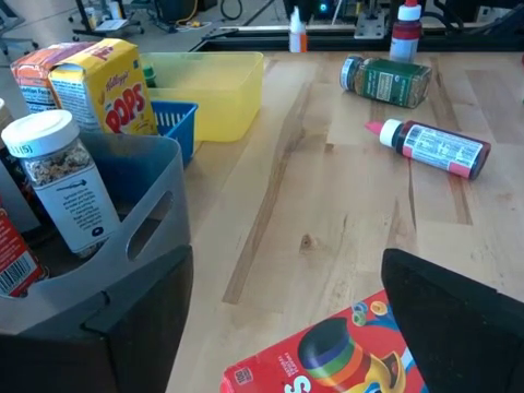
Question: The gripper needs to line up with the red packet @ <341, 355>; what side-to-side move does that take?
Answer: The sideways correction needed to align the end effector with the red packet @ <341, 355> is 3.0 centimetres right.

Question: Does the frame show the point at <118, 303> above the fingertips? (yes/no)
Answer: No.

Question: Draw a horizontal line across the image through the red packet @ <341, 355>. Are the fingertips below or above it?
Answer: The fingertips appear above the red packet @ <341, 355> in the image.

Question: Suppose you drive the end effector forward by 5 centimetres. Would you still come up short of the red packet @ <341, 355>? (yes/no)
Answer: No.

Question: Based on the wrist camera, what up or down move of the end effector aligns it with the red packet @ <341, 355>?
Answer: On the wrist cam picture, the red packet @ <341, 355> is away from where the fingers aim, vertically, by 7.1 centimetres down.

